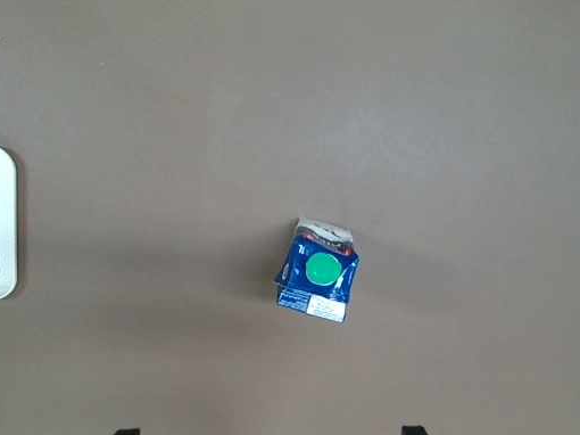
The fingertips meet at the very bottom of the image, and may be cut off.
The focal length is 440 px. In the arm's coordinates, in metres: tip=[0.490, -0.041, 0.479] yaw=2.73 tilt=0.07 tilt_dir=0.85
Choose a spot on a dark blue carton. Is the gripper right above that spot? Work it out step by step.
Dark blue carton: pixel (314, 280)
Where the gripper would land: (292, 282)
Gap right in the picture ≈ 0.022 m
Gap up in the picture ≈ 0.003 m
Picture right, in the arm's axes = (cos(yaw), sin(yaw)) = (cos(2.73), sin(2.73)) = (-0.916, 0.400)
Picture up, in the arm's axes = (-sin(yaw), cos(yaw)) = (-0.400, -0.916)
Move = gap right × picture right + gap up × picture up = 0.022 × (-0.916, 0.400) + 0.003 × (-0.400, -0.916) = (-0.021, 0.006) m
Target = tip + move = (0.490, -0.041) + (-0.021, 0.006) = (0.469, -0.035) m
Distance to move = √((-0.021)² + 0.006²) = 0.022 m
Lined up (within 0.02 m)? 0.022 ≥ 0.02, so no
